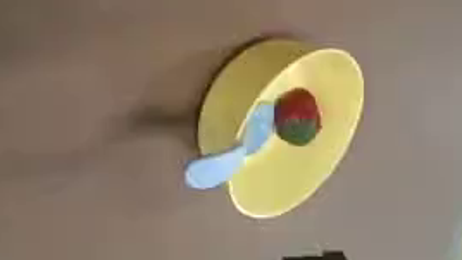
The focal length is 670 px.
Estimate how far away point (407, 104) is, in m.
0.591
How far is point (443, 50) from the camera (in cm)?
58.9
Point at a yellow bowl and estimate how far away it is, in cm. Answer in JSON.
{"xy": [319, 142], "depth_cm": 45.8}
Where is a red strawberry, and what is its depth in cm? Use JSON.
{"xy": [299, 116], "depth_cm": 44.3}
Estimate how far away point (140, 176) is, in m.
0.415
